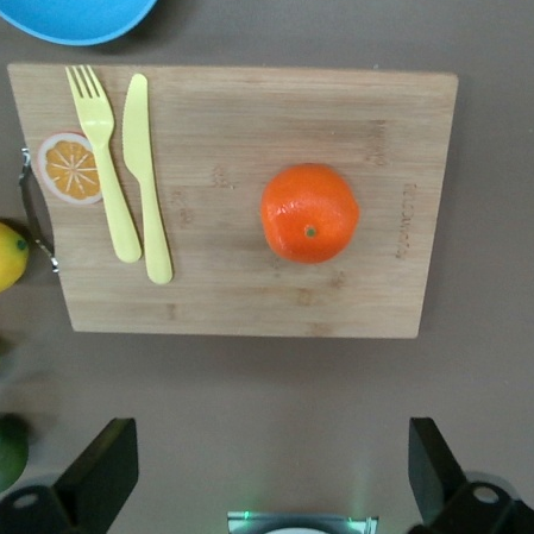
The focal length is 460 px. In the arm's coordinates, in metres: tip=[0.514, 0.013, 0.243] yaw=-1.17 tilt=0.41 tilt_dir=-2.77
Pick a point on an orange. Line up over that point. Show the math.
Orange: at (308, 206)
Spot straight below the gripper: (290, 217)
Gap right in the picture ~ 0.013 m
Gap up in the picture ~ 0.008 m
Picture right, in the arm's axes = (cos(yaw), sin(yaw)) = (cos(-1.17), sin(-1.17)) = (0.390, -0.921)
Picture up, in the arm's axes = (-sin(yaw), cos(yaw)) = (0.921, 0.390)
Move = gap right * picture right + gap up * picture up = 0.013 * (0.390, -0.921) + 0.008 * (0.921, 0.390) = (0.012, -0.009) m
Goal = tip + move = (0.514, 0.013) + (0.012, -0.009) = (0.526, 0.004) m
Distance to move = sqrt(0.012**2 + (-0.009)**2) = 0.015 m
Lined up before moving (within 0.02 m)? 0.015 < 0.02, so yes
